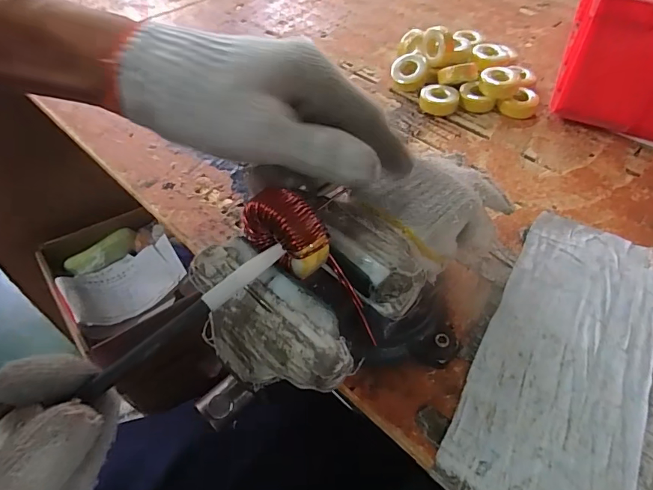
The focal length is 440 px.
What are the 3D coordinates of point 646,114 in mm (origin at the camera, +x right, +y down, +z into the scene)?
(363, -148, 483)

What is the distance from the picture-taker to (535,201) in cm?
45.2

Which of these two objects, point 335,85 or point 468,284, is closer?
point 335,85

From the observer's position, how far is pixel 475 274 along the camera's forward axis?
392mm

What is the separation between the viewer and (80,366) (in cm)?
20.0

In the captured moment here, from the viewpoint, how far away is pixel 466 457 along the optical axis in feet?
0.962

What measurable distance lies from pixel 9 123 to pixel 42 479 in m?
1.045

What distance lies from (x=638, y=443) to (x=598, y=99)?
1.265 feet

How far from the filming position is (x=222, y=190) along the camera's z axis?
47.5 cm

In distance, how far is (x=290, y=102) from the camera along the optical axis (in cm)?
23.6

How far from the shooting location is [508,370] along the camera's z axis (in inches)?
13.00

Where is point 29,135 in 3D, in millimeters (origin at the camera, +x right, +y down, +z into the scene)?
(-645, -240, 993)

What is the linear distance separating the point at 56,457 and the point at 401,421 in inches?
8.43

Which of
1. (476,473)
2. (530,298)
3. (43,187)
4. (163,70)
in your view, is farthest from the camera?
(43,187)

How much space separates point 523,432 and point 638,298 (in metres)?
0.171

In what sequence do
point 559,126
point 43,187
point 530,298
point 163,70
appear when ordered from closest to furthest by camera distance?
point 163,70, point 530,298, point 559,126, point 43,187

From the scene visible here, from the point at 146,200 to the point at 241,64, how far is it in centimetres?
29.3

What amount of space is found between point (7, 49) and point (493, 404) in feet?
1.199

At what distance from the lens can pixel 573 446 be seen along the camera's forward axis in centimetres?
29.4

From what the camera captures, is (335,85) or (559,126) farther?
(559,126)

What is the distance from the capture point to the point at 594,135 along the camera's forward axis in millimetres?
520

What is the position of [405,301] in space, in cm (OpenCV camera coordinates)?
(4.4, 3.1, 24.1)

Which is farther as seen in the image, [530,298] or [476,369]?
[530,298]
